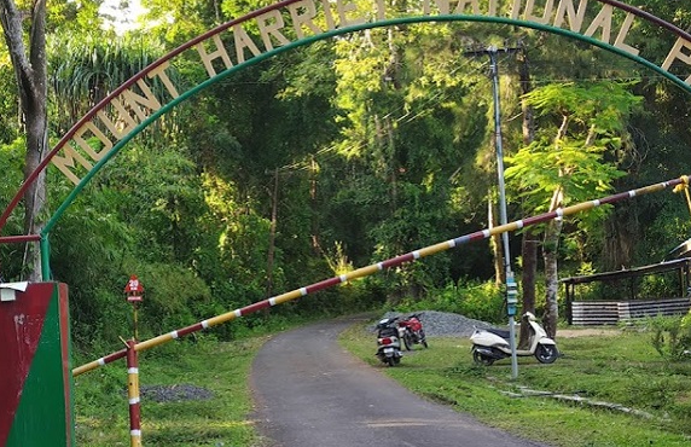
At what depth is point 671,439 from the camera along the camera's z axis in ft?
31.0

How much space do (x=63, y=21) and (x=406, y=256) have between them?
1286 centimetres

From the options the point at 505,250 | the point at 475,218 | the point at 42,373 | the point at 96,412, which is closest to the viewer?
the point at 42,373

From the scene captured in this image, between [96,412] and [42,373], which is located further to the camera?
[96,412]

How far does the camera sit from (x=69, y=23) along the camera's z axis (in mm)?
18152

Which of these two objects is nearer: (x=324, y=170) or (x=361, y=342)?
(x=361, y=342)

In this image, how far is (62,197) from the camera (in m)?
18.8

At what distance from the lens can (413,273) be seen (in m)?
39.7

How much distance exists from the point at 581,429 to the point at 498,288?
92.7 ft

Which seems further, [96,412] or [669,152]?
[669,152]

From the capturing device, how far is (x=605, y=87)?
19085mm

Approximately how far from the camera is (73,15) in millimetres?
17955

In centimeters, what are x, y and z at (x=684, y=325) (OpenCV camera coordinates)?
(744, 224, 2004)

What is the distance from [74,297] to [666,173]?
84.9 ft

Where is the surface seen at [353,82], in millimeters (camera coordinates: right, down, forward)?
(292, -5284, 34542)

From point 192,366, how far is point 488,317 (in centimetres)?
1630

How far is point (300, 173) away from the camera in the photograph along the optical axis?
43538 millimetres

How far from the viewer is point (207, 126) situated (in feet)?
127

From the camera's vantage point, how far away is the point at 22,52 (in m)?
12.3

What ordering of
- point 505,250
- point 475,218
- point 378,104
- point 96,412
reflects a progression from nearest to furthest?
point 96,412
point 505,250
point 378,104
point 475,218

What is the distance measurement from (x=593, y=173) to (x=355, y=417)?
852cm

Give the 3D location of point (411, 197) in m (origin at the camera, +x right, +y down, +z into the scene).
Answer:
(2.77, -1.09, 38.60)

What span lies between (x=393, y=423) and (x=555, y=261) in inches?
431
